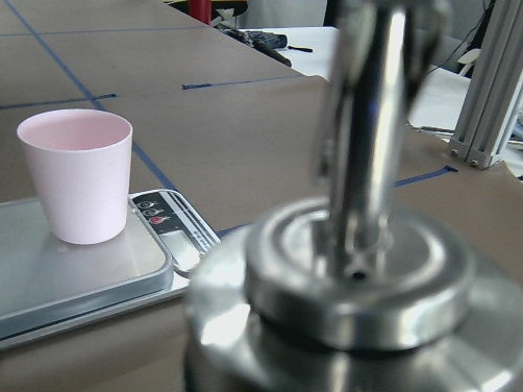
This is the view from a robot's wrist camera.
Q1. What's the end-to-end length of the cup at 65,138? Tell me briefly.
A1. The actual length of the cup at 65,138 is close to 0.103 m.

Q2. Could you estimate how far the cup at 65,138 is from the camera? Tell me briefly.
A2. The distance between the lens and the cup at 65,138 is 0.373 m.

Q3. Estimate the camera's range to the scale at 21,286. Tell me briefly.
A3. From the viewpoint of this photo, the scale at 21,286 is 0.329 m away.

